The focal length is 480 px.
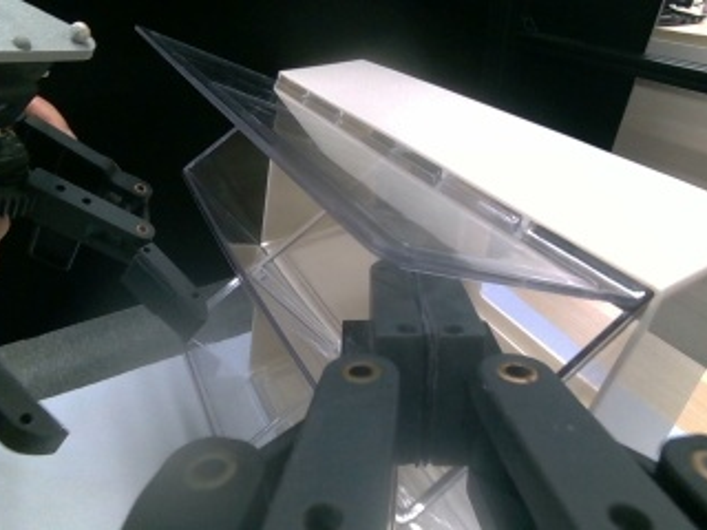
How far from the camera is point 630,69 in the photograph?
3.264 ft

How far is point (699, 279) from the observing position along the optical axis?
5.16 inches

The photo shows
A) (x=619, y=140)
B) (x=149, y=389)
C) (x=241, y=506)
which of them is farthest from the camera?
(x=619, y=140)

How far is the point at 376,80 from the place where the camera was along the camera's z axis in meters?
0.291

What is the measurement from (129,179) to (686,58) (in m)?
1.450

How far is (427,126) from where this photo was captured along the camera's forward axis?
0.222 m

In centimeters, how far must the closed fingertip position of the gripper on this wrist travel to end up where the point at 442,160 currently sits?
9.7

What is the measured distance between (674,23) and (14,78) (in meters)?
1.628

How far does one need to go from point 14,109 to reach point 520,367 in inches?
7.93

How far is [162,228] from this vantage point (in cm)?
121.7

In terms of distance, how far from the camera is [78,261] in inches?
48.10

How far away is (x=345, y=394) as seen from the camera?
65 millimetres

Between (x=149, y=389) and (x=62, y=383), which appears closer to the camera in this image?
(x=149, y=389)

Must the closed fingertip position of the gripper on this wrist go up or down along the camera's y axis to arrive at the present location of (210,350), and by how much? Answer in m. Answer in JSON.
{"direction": "down", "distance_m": 0.059}

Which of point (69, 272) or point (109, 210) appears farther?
point (69, 272)

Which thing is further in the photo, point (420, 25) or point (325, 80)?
point (420, 25)

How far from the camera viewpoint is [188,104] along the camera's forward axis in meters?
1.061

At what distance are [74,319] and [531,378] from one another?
147.7 cm

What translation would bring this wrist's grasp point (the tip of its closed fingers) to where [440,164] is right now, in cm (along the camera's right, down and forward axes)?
(2.3, -4.6, 7.7)

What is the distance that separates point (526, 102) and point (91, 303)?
1.293 metres

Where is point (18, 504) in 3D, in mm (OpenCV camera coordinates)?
(-239, 171, 347)

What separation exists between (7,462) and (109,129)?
2.712 ft

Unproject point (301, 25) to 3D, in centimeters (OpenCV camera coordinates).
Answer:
(-11.2, -52.3, 104.5)

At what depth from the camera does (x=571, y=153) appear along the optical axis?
19.4 centimetres

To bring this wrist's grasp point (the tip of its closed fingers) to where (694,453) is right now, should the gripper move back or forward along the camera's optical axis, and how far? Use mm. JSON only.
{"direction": "back", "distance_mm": 59}

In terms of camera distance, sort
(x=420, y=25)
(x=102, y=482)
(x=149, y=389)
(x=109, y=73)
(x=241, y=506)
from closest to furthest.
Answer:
(x=241, y=506) < (x=102, y=482) < (x=149, y=389) < (x=109, y=73) < (x=420, y=25)

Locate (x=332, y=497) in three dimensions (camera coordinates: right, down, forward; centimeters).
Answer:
(-0.2, 2.4, 4.8)
